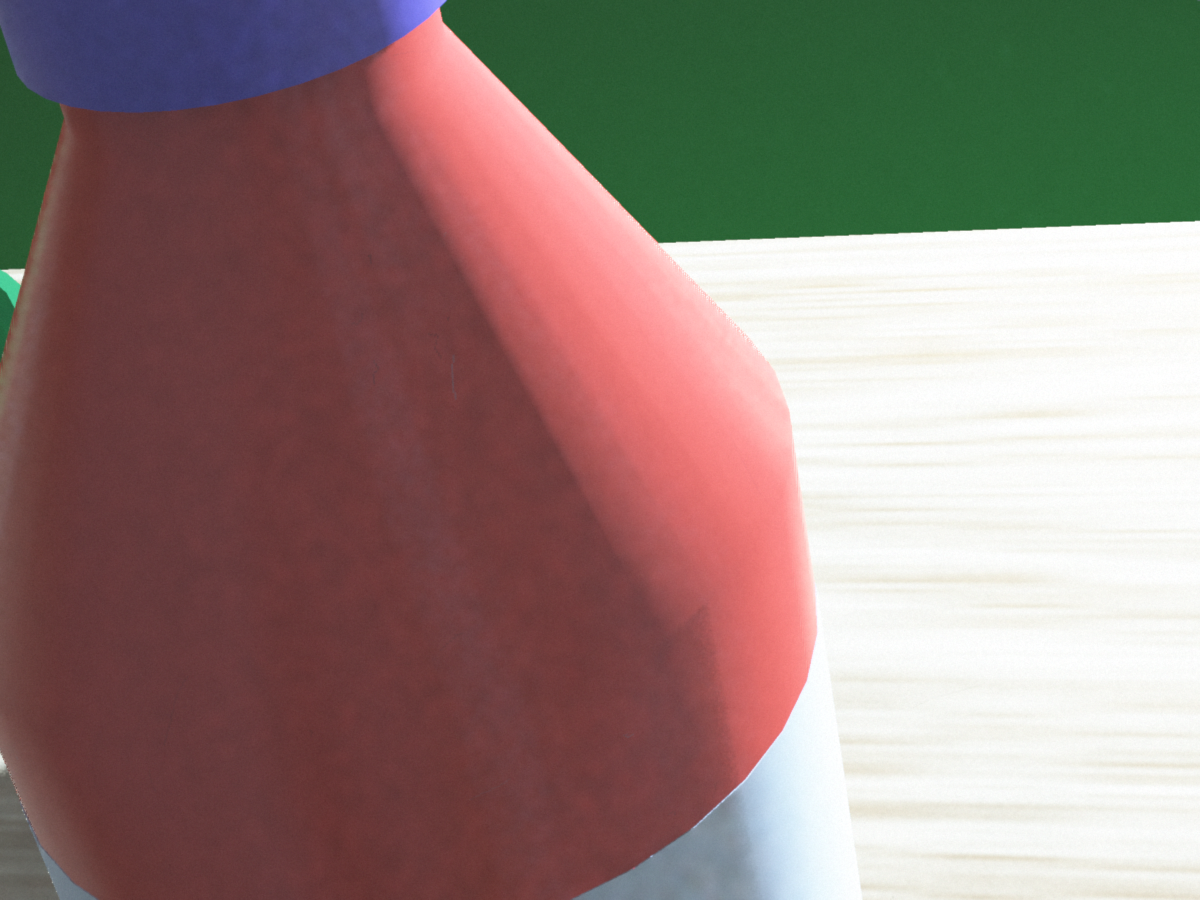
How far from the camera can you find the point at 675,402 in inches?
6.27

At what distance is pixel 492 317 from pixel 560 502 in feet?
0.04

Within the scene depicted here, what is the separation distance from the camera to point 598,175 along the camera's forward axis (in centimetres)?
292.4

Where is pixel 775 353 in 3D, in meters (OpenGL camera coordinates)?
(0.030, 0.017, -0.401)

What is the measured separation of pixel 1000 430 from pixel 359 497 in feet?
0.78

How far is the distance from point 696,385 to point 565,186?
1.6cm

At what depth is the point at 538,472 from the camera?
151mm

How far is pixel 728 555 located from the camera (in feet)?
0.52

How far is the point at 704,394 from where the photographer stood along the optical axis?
0.16 metres

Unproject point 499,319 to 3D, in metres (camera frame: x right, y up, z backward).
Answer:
(-0.007, 0.008, -0.151)

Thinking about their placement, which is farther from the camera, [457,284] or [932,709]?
[932,709]

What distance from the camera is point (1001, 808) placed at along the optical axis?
30.2 cm

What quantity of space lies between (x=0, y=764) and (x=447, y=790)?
8.26 inches

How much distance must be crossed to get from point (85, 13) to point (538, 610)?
4.7 cm

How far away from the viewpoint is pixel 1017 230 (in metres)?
0.42

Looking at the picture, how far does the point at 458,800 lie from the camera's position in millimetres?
152

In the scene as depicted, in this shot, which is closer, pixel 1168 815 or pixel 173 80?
pixel 173 80

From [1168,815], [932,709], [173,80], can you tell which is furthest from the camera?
[932,709]

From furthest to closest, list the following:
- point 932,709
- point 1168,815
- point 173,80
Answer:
1. point 932,709
2. point 1168,815
3. point 173,80

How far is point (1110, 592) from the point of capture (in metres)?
0.33

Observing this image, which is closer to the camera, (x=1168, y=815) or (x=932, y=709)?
(x=1168, y=815)

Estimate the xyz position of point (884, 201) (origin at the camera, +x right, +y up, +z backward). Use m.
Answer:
(0.336, 0.293, -2.749)

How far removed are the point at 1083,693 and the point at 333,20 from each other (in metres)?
0.20
